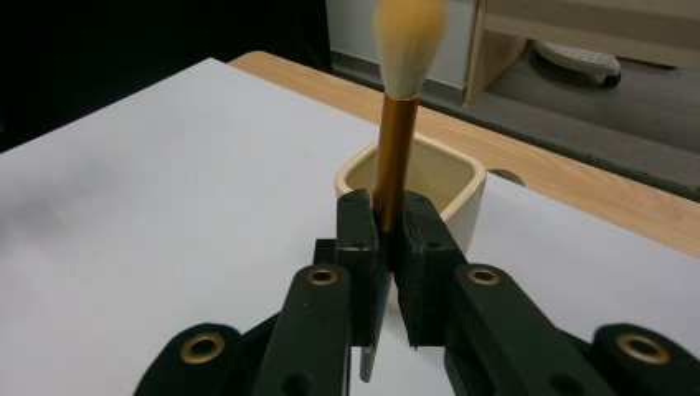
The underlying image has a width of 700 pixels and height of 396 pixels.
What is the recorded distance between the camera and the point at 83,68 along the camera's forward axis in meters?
0.97

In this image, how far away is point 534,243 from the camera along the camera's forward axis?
1.025 feet

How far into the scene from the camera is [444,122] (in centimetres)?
48.0

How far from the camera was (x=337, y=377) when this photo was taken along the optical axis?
1.88 inches

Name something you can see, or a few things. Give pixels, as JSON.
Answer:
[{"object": "cup", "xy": [413, 187]}]

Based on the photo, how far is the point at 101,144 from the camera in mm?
483

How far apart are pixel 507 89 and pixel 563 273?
5.107 ft

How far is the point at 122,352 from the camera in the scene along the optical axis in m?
0.28

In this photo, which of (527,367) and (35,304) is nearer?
(527,367)

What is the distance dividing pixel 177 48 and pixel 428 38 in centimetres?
133.4

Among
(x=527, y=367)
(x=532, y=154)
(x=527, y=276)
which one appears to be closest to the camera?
(x=527, y=367)

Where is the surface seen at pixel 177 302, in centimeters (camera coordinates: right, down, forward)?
(-14.5, 8.9, 30.2)

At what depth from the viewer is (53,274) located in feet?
1.10

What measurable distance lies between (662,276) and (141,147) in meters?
0.57

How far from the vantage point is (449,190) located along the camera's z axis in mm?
266

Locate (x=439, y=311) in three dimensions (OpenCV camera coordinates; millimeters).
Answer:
(20, 25, 79)

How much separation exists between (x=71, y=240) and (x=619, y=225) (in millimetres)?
542

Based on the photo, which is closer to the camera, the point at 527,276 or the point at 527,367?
the point at 527,367
